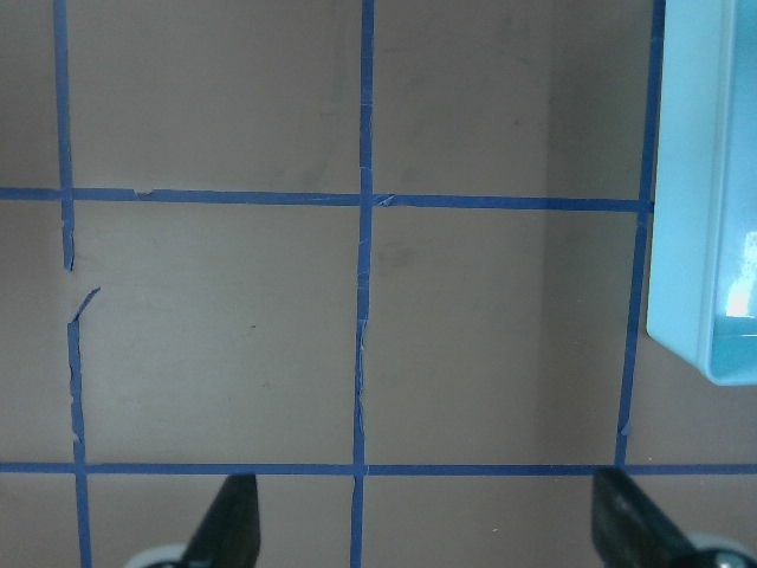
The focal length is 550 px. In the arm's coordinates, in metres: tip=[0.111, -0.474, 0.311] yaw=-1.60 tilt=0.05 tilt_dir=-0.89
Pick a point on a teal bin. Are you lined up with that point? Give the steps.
Teal bin: pixel (703, 278)
Going straight down, the gripper lands at: (381, 323)
Gap right in the image ≈ 0.233 m
Gap up in the image ≈ 0.038 m
Image right, in the arm's axes = (cos(yaw), sin(yaw)) = (cos(-1.60), sin(-1.60)) = (-0.029, -1.000)
Image up, in the arm's axes = (-sin(yaw), cos(yaw)) = (1.000, -0.029)
Move = gap right · image right + gap up · image up = 0.233 · (-0.029, -1.000) + 0.038 · (1.000, -0.029) = (0.031, -0.234) m
Goal = tip + move = (0.111, -0.474) + (0.031, -0.234) = (0.142, -0.708) m
Distance to move = √(0.031² + (-0.234)²) = 0.236 m
Lined up (within 0.02 m)? 0.236 ≥ 0.02, so no
